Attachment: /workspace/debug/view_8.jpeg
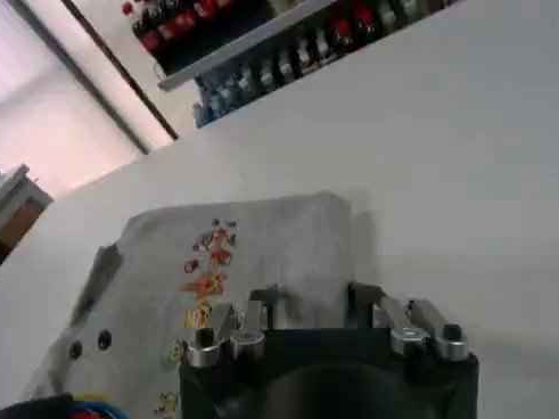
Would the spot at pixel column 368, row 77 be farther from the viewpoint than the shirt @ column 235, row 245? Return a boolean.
True

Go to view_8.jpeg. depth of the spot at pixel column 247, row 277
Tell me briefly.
Somewhere near 27.1 cm.

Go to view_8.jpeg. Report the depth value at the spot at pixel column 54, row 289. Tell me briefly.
About 45.5 cm from the camera.

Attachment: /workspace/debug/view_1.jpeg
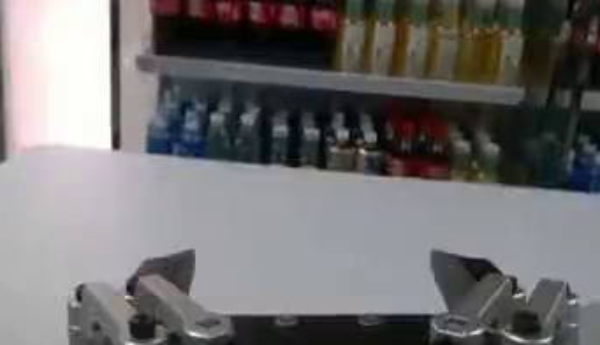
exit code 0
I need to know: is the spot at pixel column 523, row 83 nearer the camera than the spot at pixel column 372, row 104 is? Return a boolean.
True

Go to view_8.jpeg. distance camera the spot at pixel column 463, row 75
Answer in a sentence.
The spot at pixel column 463, row 75 sits about 33.8 cm away.

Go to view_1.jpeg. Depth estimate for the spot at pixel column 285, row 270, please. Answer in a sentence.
It's 43.7 cm away.

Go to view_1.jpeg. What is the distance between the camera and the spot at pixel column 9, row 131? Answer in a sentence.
The depth is 205.5 cm.

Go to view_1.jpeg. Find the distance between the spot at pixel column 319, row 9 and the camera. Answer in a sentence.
The depth is 129.0 cm.

